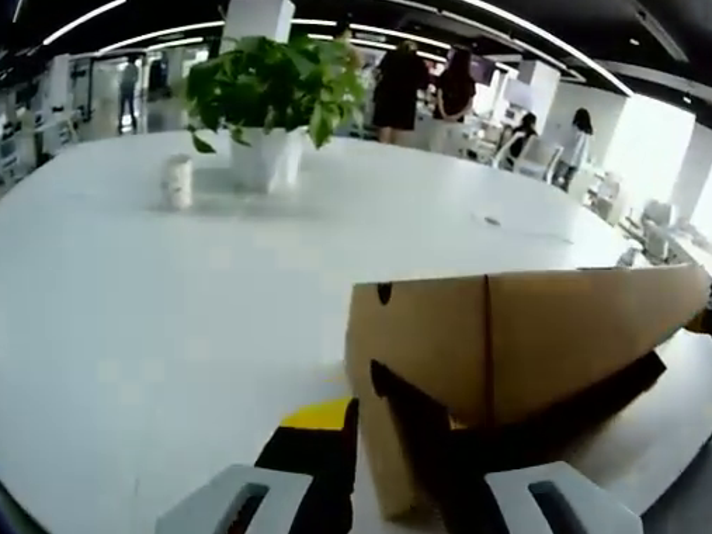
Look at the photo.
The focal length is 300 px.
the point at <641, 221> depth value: 2728 millimetres.
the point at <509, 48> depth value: 4497 millimetres.
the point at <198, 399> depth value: 209 millimetres.
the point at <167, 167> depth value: 408 millimetres.
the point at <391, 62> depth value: 2351 millimetres.
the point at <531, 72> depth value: 4283 millimetres.
